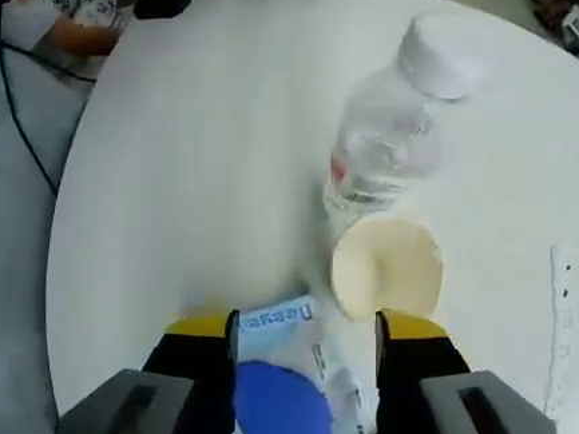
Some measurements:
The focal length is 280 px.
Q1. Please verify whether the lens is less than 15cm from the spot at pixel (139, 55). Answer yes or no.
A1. No

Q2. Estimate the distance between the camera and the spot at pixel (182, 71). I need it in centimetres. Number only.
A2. 27.6

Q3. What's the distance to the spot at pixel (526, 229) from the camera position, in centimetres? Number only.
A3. 23.4

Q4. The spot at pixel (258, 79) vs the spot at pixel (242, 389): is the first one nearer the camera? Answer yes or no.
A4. No

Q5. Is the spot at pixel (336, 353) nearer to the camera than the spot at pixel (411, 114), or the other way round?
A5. spot at pixel (411, 114)

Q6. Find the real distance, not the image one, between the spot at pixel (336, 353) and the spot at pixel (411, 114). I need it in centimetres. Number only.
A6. 17.7

